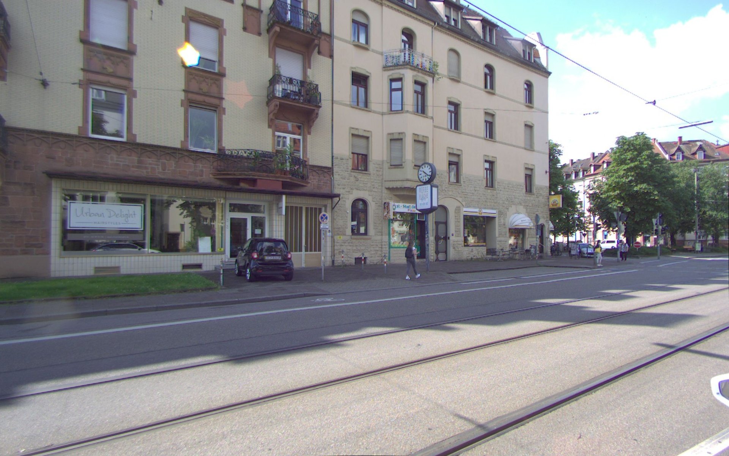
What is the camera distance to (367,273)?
624 inches

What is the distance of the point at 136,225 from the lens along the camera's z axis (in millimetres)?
14954

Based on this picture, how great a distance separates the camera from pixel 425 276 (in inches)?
636

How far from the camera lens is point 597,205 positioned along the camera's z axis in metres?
46.2

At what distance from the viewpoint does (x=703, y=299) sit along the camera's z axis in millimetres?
9088

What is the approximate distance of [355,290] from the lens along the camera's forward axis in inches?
485

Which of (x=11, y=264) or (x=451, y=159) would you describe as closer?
(x=11, y=264)

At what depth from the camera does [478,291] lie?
11233mm

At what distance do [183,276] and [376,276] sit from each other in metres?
7.10

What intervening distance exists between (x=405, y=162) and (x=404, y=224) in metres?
4.70

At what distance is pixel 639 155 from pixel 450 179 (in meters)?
29.2

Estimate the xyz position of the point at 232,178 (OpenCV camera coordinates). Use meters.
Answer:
(-6.14, -2.29, 17.09)

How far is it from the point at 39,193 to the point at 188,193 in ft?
15.9

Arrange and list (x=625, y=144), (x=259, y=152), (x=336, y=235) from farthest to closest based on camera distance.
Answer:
(x=625, y=144), (x=336, y=235), (x=259, y=152)

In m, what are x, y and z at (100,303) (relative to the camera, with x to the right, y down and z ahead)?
(-6.30, 1.66, 8.84)

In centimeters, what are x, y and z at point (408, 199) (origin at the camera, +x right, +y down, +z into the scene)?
(253, -184, 2301)

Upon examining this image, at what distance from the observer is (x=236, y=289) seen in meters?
11.2

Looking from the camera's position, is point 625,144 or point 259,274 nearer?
point 259,274

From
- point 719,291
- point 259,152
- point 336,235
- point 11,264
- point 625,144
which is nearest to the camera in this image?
point 719,291

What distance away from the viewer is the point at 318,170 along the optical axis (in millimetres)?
19624

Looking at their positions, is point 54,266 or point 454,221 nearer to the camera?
point 54,266

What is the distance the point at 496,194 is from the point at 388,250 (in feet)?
36.5

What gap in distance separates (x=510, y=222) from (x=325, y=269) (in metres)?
17.4
